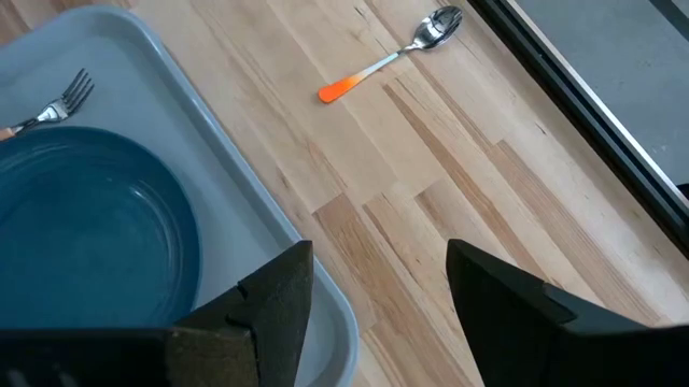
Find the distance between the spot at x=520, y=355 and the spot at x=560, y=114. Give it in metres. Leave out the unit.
0.372

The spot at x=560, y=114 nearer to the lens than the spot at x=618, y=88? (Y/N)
Y

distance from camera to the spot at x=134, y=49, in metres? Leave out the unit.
0.363

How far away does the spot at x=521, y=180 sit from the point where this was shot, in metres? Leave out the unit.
0.353

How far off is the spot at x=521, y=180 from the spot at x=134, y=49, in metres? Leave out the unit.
0.423

